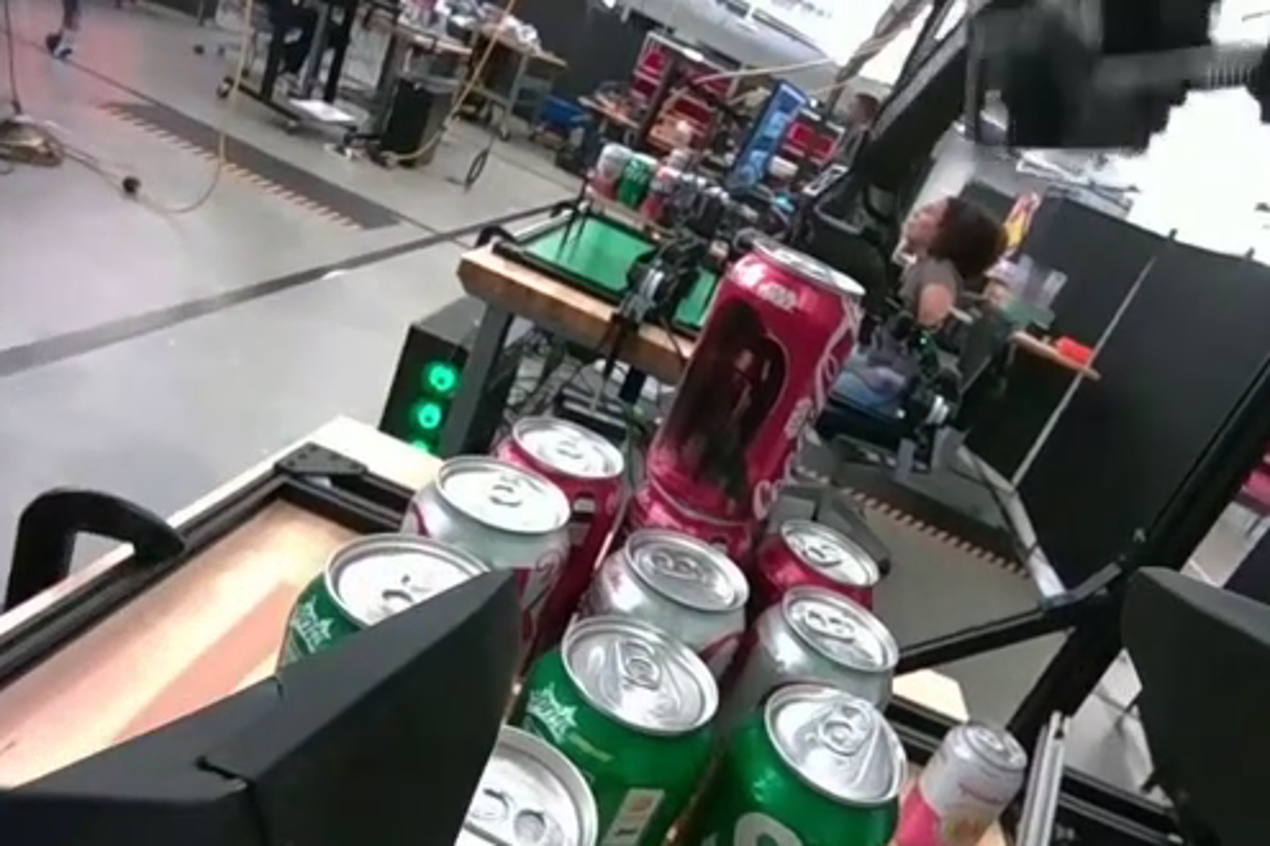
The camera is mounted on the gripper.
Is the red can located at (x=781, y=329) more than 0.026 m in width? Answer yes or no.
yes
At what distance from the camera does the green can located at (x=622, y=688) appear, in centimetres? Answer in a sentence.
Relative to the camera, the green can located at (x=622, y=688) sits at a depth of 25.9 cm.
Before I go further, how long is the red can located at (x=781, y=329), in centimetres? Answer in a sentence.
At full length, the red can located at (x=781, y=329) measures close to 12.3 cm.
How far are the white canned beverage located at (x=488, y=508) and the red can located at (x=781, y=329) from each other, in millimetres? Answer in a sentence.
A straight line from the white canned beverage located at (x=488, y=508) to the red can located at (x=781, y=329) would be 139 mm long.
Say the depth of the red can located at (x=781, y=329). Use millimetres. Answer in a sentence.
Seen from the camera, the red can located at (x=781, y=329) lies at a depth of 351 mm.
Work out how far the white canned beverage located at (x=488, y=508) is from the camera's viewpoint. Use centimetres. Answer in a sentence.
Looking through the camera, the white canned beverage located at (x=488, y=508) is about 31.7 cm away.
